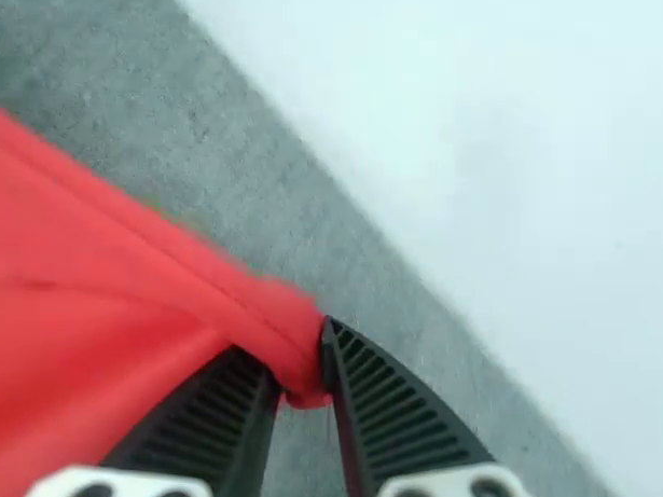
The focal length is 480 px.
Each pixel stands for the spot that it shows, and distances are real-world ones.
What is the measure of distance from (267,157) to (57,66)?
0.393 ft

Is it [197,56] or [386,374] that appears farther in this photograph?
[197,56]

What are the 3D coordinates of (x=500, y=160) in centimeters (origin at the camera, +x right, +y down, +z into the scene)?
(10.1, -5.3, 28.9)

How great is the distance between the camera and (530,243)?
31.3cm

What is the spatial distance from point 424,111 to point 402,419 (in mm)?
239

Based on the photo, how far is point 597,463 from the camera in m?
0.395

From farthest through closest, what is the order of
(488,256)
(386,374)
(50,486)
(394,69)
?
(488,256) > (394,69) > (386,374) > (50,486)

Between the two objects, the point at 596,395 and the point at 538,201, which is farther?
the point at 596,395

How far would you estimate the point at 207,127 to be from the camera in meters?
0.291

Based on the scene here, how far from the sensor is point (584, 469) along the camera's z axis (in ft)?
1.287

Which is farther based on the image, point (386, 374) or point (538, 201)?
point (538, 201)

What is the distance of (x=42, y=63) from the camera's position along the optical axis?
0.814 feet

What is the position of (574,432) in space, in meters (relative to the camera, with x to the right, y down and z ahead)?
(0.195, 0.148, 0.389)

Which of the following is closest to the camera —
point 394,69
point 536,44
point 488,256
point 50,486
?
point 50,486

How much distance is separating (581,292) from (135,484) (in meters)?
0.312

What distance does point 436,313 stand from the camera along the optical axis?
351mm

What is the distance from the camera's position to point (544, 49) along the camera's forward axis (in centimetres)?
24.1

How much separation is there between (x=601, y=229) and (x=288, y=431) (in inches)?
8.41

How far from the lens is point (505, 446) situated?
0.350 metres

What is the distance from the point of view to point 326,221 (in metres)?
0.319

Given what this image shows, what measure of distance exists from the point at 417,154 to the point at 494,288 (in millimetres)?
115

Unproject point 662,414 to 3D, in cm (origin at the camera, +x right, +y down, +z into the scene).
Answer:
(24.2, 12.1, 35.0)

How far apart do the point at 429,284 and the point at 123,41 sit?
0.250m
